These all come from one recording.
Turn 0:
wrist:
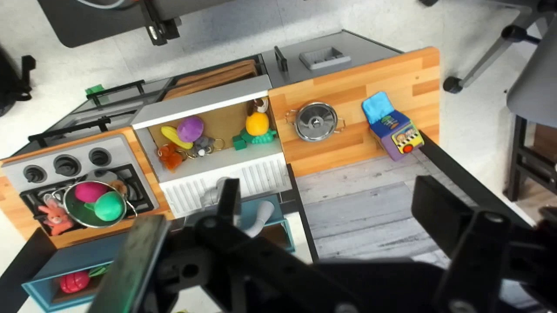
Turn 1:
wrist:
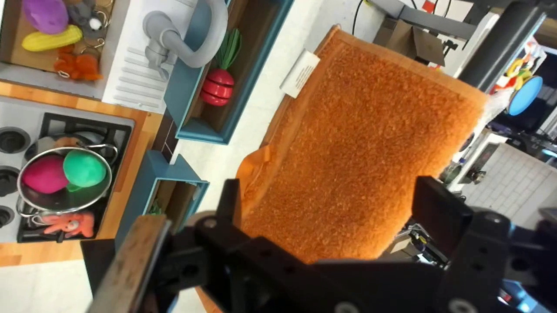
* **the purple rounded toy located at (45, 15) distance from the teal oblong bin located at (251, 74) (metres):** 0.338
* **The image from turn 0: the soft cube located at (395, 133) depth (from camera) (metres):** 0.694
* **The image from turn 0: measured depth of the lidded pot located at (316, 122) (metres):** 0.727
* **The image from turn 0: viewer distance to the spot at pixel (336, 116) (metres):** 0.708
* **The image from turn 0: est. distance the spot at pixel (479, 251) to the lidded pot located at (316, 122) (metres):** 0.642
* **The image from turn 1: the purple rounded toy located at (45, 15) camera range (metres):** 0.508
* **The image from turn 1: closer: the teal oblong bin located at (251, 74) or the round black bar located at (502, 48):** round black bar
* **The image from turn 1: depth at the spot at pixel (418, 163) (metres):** 0.218
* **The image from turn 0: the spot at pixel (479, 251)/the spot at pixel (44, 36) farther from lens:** spot at pixel (44, 36)
